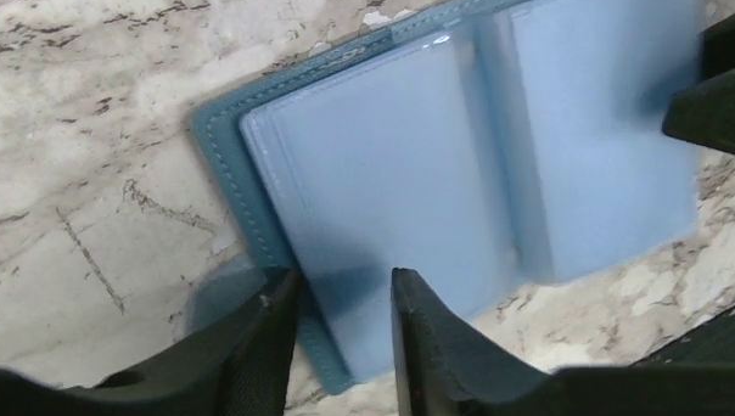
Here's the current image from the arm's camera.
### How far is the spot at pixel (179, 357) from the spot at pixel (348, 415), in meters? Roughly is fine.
~0.11 meters

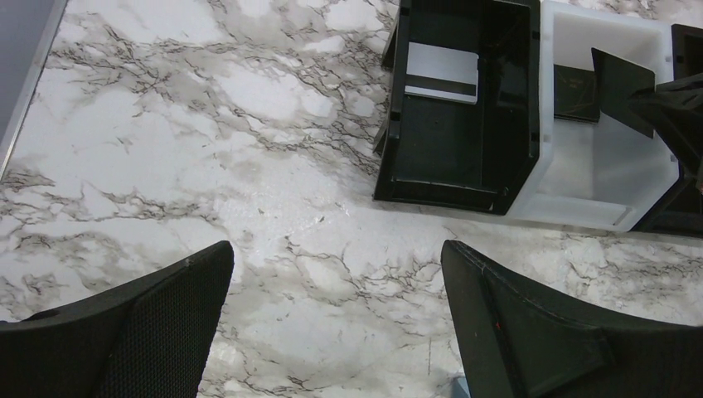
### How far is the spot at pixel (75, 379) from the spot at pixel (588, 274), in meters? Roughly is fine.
~0.40 meters

